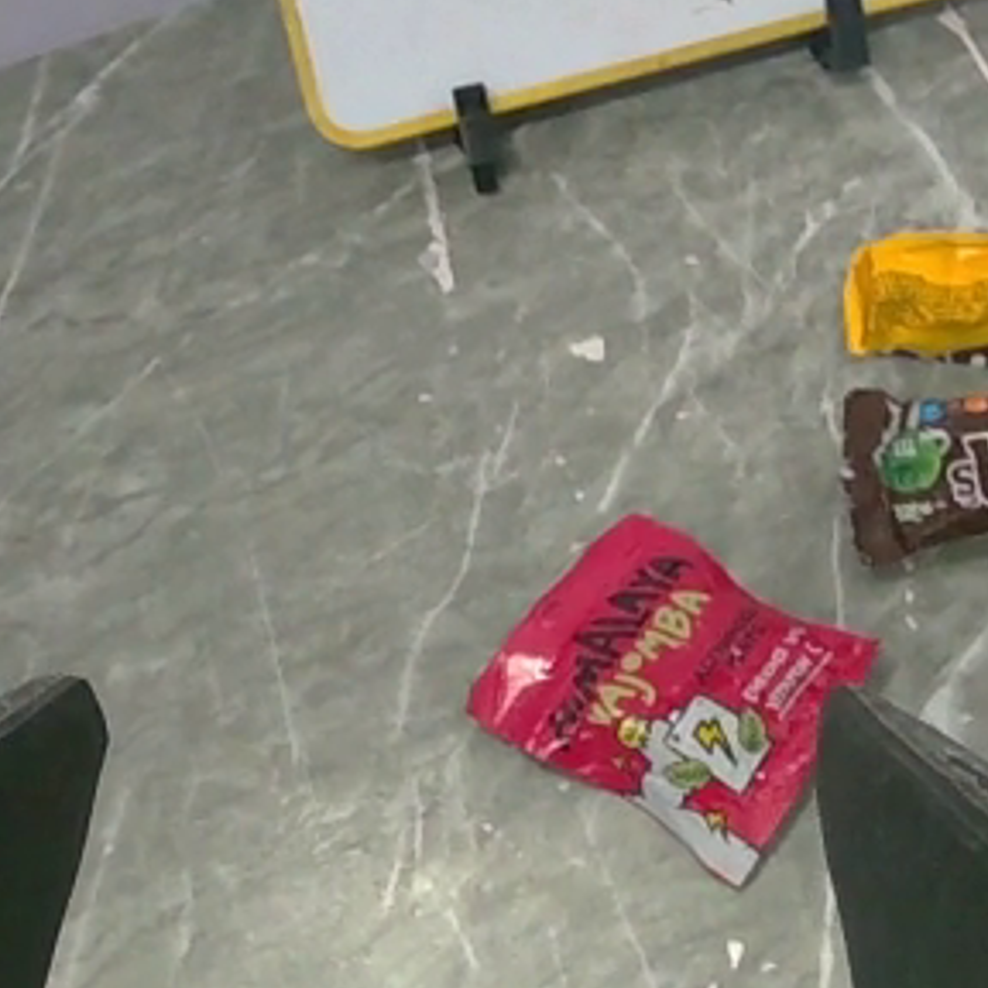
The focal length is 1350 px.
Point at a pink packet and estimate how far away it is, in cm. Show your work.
Pixel: (650, 680)
Endpoints: (605, 792), (737, 583)
Size in the image = √((737 − 605)² + (792 − 583)²) = 247 px
Actual size ≈ 7.9 cm
Distance from the camera = focal length × actual size / size in the image = 1350 × 7.9 / 247 = 43.2 cm
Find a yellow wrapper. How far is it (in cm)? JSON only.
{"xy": [982, 300], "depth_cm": 43.2}
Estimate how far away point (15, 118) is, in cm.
62.8
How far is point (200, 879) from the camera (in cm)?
42.8
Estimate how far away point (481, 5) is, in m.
0.524
